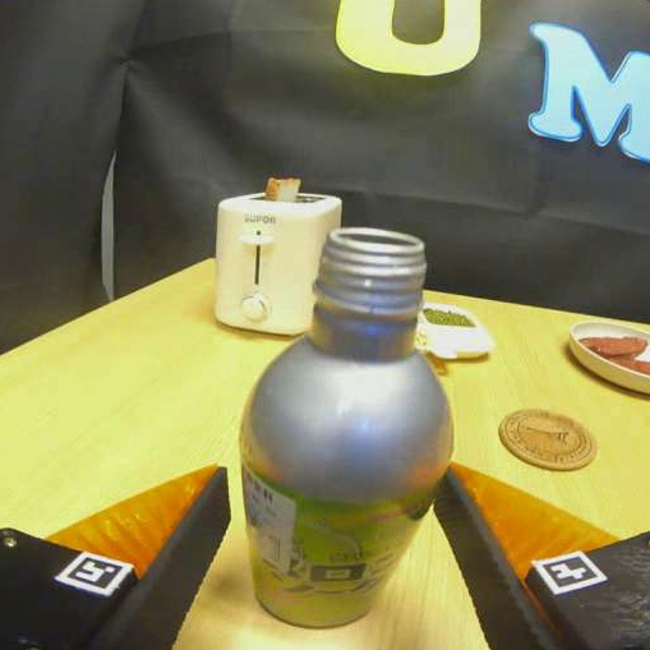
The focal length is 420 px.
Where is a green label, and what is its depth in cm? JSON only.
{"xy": [327, 544], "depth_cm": 10.0}
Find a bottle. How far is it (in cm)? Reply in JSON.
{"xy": [350, 429], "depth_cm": 9.2}
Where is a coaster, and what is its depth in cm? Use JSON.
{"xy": [548, 438], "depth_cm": 30.0}
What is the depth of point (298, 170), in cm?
72.4
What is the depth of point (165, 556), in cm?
8.1
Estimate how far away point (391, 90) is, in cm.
66.2
